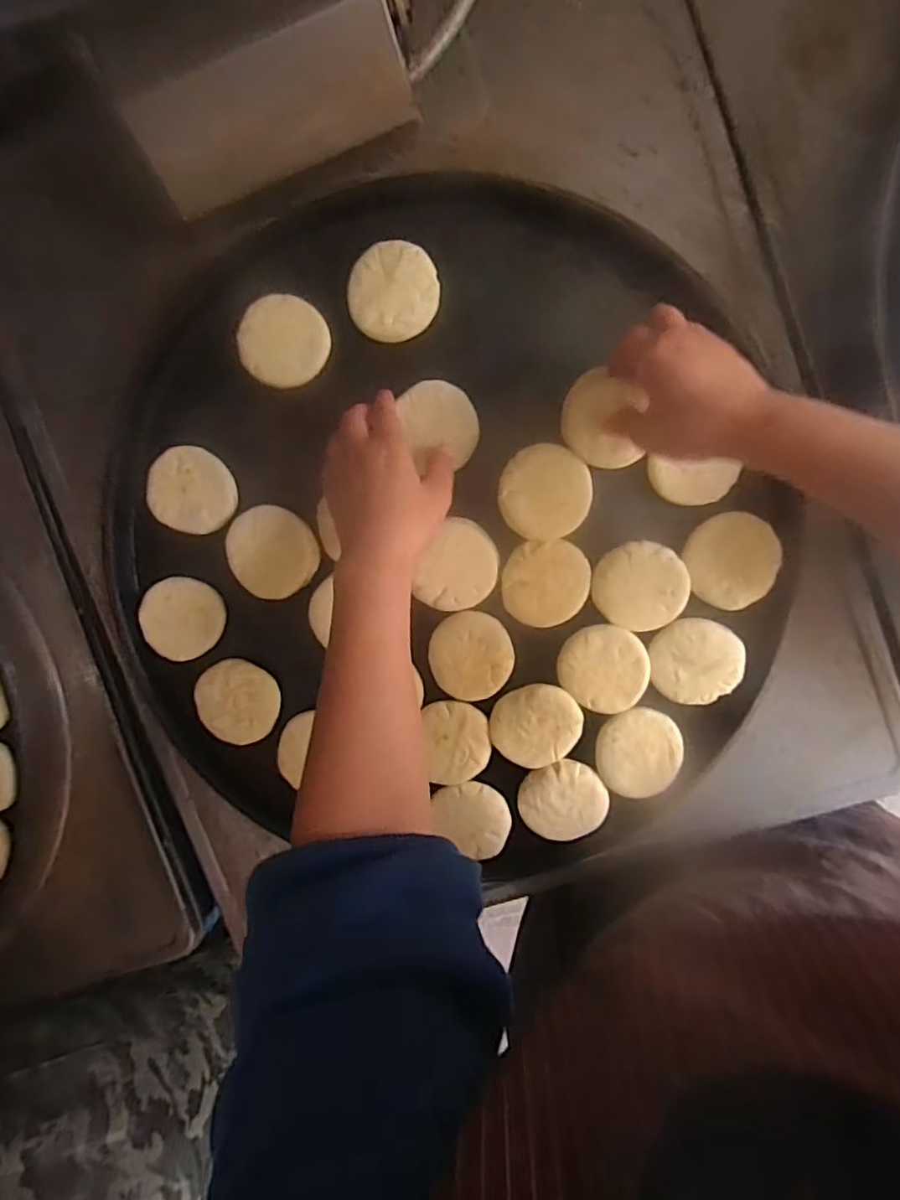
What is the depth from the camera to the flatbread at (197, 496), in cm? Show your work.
Edge pixels: (145, 490), (238, 491)
True size across the line of sight ≈ 7.6 cm
Apparent size = √((238 - 145)² + (491 - 490)²) = 93 px
Focal length ≈ 630 px
Depth = focal length × true size / apparent size = 630 × 7.6 / 93 = 51.5 cm
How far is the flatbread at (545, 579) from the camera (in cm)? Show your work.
Edge pixels: (501, 584), (590, 584)
True size across the line of sight ≈ 7.0 cm
Apparent size = 590 - 501 = 89 px
Depth = focal length × true size / apparent size = 630 × 7.0 / 89 = 49.6 cm
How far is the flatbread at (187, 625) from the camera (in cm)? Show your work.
Edge pixels: (137, 617), (226, 617)
True size across the line of sight ≈ 7.4 cm
Apparent size = 226 - 137 = 89 px
Depth = focal length × true size / apparent size = 630 × 7.4 / 89 = 52.4 cm
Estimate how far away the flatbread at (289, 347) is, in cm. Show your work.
Edge pixels: (284, 294), (284, 390)
True size across the line of sight ≈ 7.5 cm
Apparent size = 390 - 294 = 96 px
Depth = focal length × true size / apparent size = 630 × 7.5 / 96 = 49.2 cm
